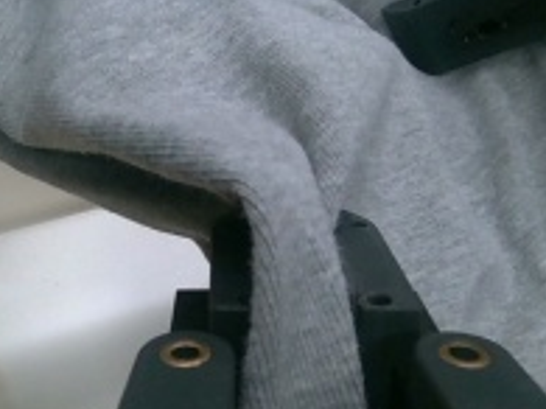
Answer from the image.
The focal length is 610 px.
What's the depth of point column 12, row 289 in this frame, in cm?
About 29.1 centimeters
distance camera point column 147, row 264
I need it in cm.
About 31.8 centimeters
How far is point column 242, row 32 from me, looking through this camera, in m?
About 0.117 meters
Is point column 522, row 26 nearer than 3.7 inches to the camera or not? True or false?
False
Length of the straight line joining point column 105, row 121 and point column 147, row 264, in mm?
About 237 millimeters
